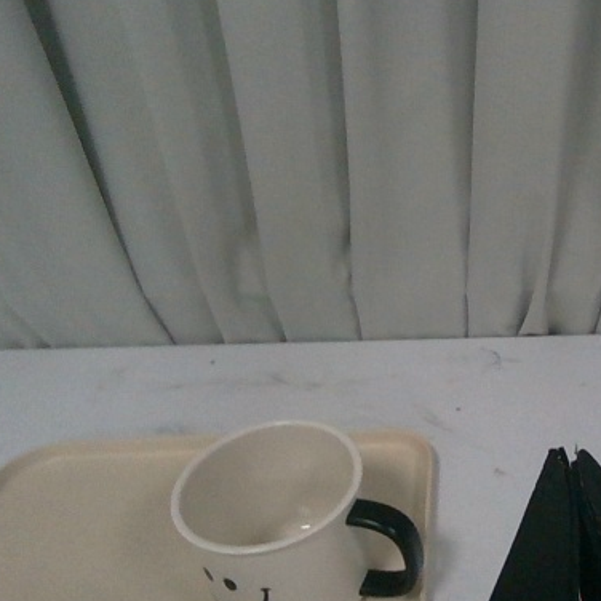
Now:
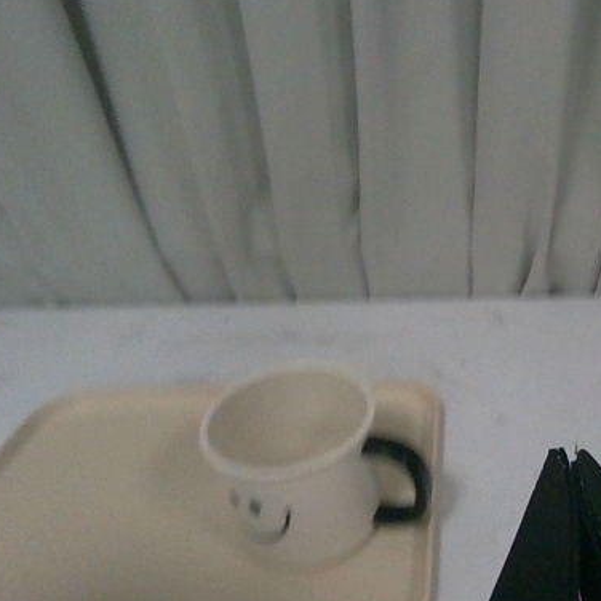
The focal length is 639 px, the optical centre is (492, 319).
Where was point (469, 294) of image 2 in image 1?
[464, 335]
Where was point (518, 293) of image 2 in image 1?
[516, 333]
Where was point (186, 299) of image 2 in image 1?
[171, 341]
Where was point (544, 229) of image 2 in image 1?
[542, 268]
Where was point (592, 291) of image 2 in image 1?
[592, 331]
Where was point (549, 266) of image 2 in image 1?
[547, 305]
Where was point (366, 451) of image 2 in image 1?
[352, 521]
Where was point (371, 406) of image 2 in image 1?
[358, 466]
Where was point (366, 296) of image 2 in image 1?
[358, 337]
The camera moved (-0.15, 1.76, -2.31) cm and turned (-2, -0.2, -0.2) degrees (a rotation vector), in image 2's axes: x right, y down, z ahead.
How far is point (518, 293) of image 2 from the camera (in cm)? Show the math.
Same point in image 1: (516, 333)
Lens distortion: small
With the camera's turn undone = (516, 333) rotated by (2, 0.2, 0.2) degrees = (518, 311)
Shift in y = 311 - 293 = 18 px
Pixels from centre = 311 - 319 = -8 px
Depth = (focal length × move down - pixels from centre × move ahead) / shift = (639 × 1.76 - (-8) × (-2.31)) / 18 = (1124.64 - 18.48) / 18 = 1106.16 / 18 = 61.5 cm
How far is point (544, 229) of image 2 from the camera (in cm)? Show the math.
Same point in image 1: (542, 268)
Lens distortion: small
With the camera's turn undone = (542, 268) rotated by (2, 0.2, 0.2) degrees = (545, 246)
Shift in y = 246 - 229 = 17 px
Pixels from centre = 246 - 319 = -73 px
Depth = (focal length × move down - pixels from centre × move ahead) / shift = (639 × 1.76 - (-73) × (-2.31)) / 17 = (1124.64 - 168.63) / 17 = 956.01 / 17 = 56.2 cm
